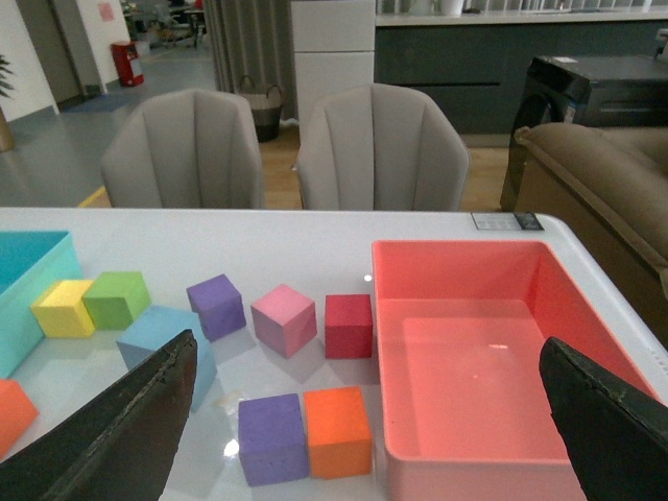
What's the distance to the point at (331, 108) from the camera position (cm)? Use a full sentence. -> The camera sees the point at (331, 108) at a depth of 102.0 centimetres.
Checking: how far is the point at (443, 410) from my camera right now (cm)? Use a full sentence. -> The camera is separated from the point at (443, 410) by 47.9 centimetres.
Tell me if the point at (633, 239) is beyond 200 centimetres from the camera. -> No
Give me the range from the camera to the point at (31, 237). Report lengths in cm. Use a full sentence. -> The point at (31, 237) has a depth from the camera of 64.2 centimetres.
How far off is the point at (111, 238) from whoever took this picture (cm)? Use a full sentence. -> Along the camera's viewing axis, the point at (111, 238) is 83.4 centimetres out.
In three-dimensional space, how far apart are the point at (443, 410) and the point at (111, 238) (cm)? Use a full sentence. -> The actual distance between the point at (443, 410) and the point at (111, 238) is close to 71.0 centimetres.
